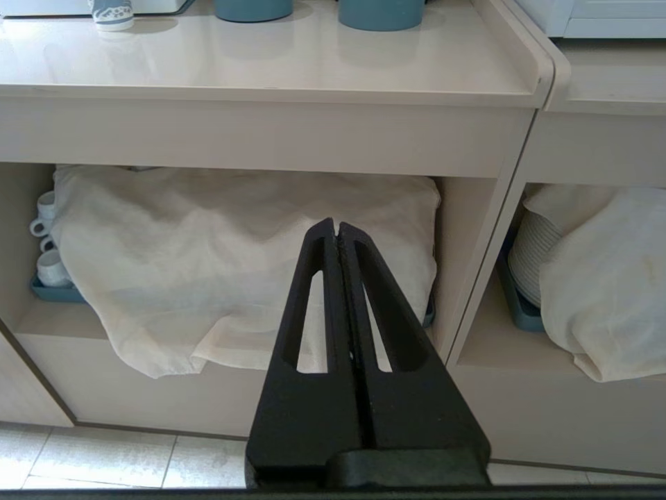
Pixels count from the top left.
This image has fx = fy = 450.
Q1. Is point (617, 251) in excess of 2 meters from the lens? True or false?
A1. False.

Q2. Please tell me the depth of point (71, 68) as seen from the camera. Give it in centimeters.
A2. 51.1 centimeters.

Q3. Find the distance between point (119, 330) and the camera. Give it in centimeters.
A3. 80.4 centimeters.

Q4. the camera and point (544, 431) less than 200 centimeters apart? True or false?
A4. True.

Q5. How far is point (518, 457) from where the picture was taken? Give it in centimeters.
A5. 103.1 centimeters.

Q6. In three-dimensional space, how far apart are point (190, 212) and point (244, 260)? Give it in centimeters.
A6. 12.8 centimeters.

